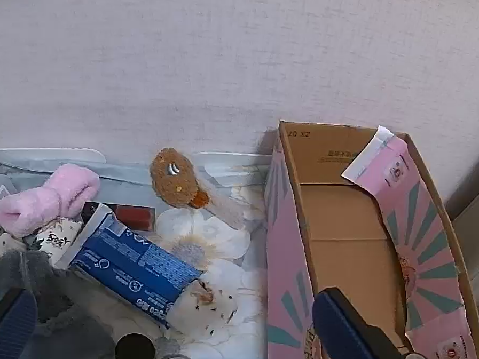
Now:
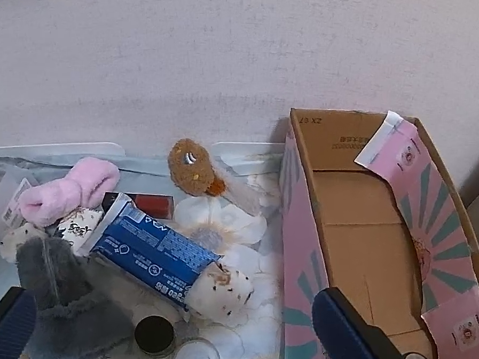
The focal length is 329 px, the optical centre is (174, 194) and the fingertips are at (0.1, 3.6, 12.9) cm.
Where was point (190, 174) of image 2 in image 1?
[173, 185]
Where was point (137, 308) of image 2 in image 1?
[117, 323]
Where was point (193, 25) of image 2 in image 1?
[181, 30]
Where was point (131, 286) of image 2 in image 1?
[111, 301]
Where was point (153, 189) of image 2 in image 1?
[134, 199]
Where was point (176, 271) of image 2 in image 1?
[157, 287]
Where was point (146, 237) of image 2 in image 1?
[127, 251]
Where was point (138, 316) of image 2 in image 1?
[118, 333]
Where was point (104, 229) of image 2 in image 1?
[83, 242]
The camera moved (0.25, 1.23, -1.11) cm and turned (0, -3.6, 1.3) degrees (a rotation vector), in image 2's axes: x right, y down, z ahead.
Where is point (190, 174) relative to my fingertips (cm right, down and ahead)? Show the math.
Same point in image 1: (173, 185)
Lens distortion: small
With the camera's turn undone = (173, 185) rotated by (0, 3.6, -1.3) degrees = (193, 185)
Disparity in y = 185 − 174 = 11 px
Pixels from centre = 185 − 194 = -9 px
Depth = (focal length × move down − pixels from centre × move ahead) / disparity = (329 × 1.23 − (-9) × (-1.11)) / 11 = (404.67 − 9.99) / 11 = 394.68 / 11 = 35.9 cm
Right of the camera = (x − centre x) × depth / focal length = (190 − 174) × 35.9 / 329 = 1.7 cm
Down from the camera = (y − centre y) × depth / focal length = (174 − 194) × 35.9 / 329 = -2.2 cm
From the fingertips = (right, down, depth) − fingertips = (1.7, -2.2, 35.9) − (0.1, 3.6, 12.9) = (1.6, -5.8, 23.0) cm
Is that point where the fingertips would close? no
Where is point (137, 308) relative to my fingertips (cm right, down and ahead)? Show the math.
Same point in image 1: (117, 323)
Lens distortion: too large to triangulate
Estimated depth ≈ 30.0 cm
Right of the camera ≈ -3.6 cm
Down from the camera ≈ 10.9 cm
From the fingertips = (right, down, depth) − fingertips = (-3.6, 10.9, 30.0) − (0.1, 3.6, 12.9) = (-3.7, 7.3, 17.1) cm
Is that point where the fingertips would close? no
